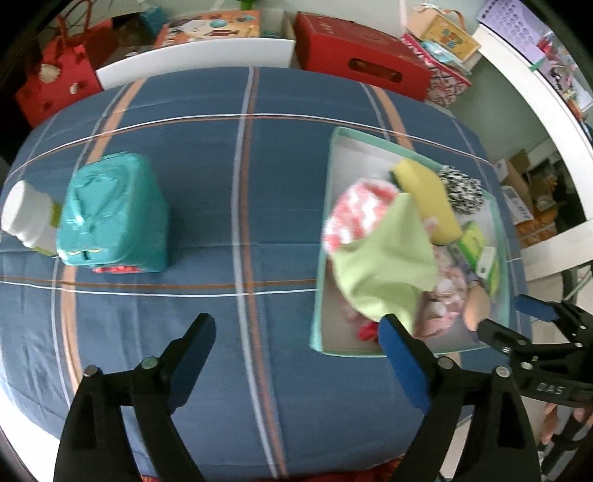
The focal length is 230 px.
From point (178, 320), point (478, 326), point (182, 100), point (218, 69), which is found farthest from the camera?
point (218, 69)

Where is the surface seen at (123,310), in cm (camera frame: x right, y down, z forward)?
(-16.1, 5.1, 16.4)

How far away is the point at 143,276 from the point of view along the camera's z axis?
6.95 inches

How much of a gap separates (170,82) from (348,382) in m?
0.47

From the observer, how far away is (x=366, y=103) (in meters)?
0.30

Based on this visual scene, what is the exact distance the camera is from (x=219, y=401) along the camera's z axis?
0.527 feet

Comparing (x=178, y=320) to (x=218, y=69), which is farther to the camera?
(x=218, y=69)

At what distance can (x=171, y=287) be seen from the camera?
0.590 feet

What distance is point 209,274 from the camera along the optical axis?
0.19 metres

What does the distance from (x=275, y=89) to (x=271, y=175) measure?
0.545ft

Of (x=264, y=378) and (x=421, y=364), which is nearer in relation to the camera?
(x=421, y=364)

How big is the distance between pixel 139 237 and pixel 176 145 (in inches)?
6.04

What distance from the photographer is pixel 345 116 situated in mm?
274

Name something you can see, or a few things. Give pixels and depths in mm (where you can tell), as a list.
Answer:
- tray [321,291]: 176 mm
- teal soft cube [114,215]: 108 mm
- green cloth [385,270]: 137 mm
- white bottle [26,215]

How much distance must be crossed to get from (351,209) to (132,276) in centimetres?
20.4

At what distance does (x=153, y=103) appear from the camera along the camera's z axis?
227 mm

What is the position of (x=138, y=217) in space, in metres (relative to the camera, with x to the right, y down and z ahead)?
(-0.100, -0.024, 0.120)

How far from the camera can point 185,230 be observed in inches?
7.67
